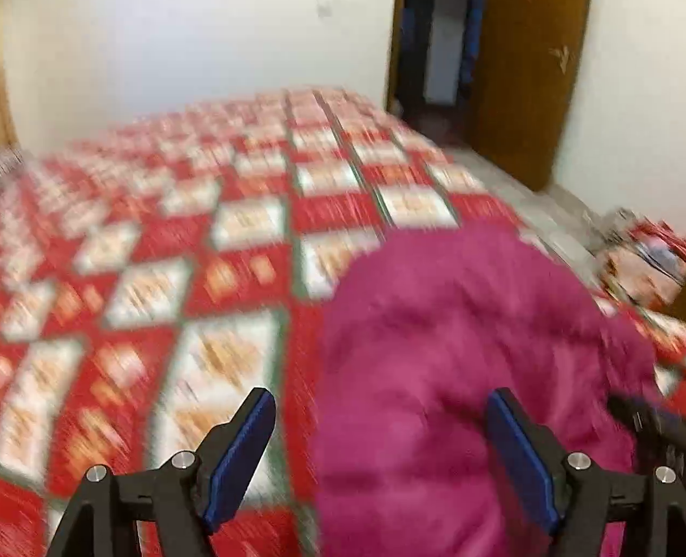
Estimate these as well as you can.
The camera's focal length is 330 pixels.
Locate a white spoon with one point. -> I'd need a view that shows the white spoon, and this one doesn't.
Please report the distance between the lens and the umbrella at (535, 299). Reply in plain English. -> I can't find the umbrella in this picture.
